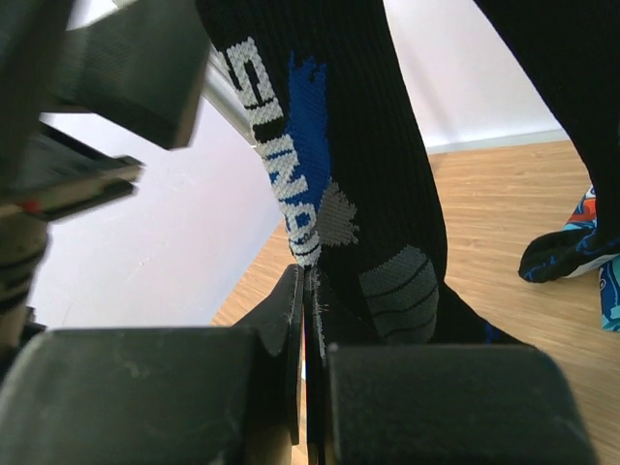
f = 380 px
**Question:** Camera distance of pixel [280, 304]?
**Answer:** 10.2cm.

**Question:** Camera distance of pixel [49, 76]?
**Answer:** 8.4cm.

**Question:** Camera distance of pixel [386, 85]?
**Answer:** 12.7cm.

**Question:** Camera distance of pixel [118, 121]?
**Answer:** 17.2cm.

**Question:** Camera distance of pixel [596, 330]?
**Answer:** 31.1cm.

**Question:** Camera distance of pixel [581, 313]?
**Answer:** 32.6cm.

